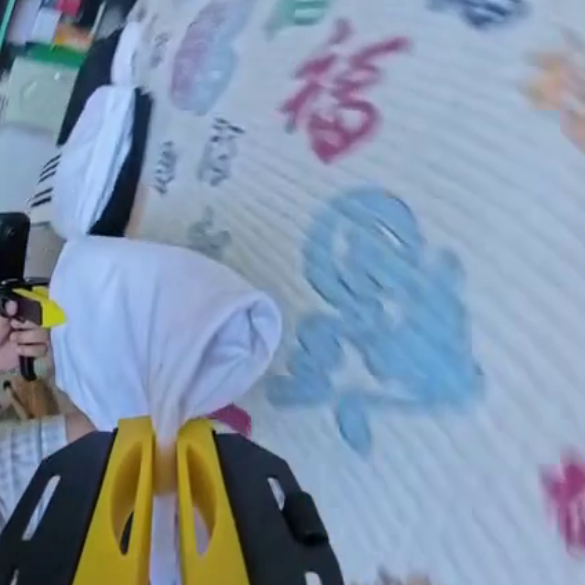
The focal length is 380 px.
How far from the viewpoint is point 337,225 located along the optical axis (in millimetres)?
303

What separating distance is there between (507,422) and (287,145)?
0.892ft

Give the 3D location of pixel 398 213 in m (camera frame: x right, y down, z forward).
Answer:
(0.071, -0.054, 0.267)

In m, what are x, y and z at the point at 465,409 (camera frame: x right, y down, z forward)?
(0.103, 0.058, 0.215)

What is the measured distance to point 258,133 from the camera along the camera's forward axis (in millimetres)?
381

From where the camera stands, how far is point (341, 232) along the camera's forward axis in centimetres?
30.0

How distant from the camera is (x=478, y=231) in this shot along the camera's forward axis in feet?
0.75

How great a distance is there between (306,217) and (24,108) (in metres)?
2.10

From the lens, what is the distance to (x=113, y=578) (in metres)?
0.05

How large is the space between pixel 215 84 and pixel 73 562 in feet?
1.64

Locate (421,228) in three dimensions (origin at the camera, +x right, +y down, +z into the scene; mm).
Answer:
(82, -43, 254)

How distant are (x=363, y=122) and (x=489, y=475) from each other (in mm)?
246

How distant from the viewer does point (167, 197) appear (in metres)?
0.52

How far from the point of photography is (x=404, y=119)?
0.27 meters

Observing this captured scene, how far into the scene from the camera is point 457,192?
24.0 cm

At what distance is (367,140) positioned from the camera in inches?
11.45
